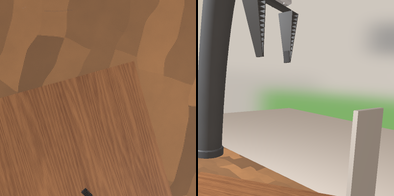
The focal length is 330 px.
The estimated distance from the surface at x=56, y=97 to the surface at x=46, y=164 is 3.0 inches.
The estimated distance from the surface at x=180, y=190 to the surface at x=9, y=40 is 10.2 inches.
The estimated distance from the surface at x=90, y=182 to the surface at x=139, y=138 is 2.9 inches.
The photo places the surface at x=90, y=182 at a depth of 14.9 inches.
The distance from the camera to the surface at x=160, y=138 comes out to 14.8 inches.
